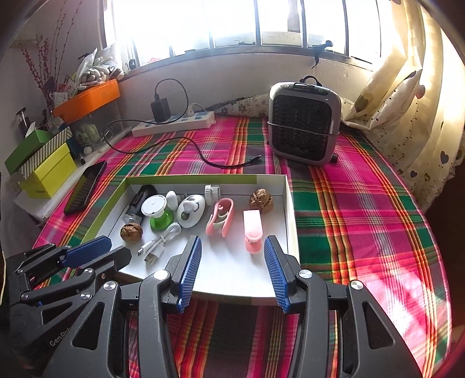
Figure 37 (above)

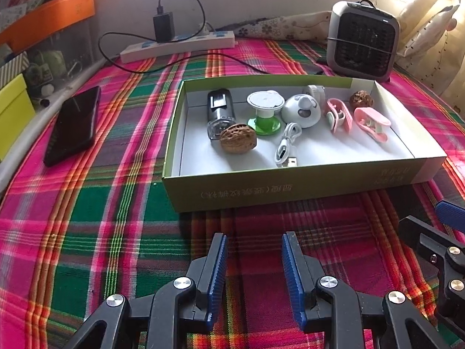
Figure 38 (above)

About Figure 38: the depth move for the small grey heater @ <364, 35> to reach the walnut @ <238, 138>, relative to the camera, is closer
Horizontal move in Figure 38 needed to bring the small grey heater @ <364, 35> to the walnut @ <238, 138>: left.
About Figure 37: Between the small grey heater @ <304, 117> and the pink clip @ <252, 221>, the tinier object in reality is the pink clip.
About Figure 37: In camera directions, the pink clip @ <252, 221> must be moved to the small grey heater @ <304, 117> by 9 cm to the right, 14 cm up and 5 cm forward.
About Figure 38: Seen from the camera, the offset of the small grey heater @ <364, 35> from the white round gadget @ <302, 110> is 13 cm to the right, 16 cm up and 6 cm forward.
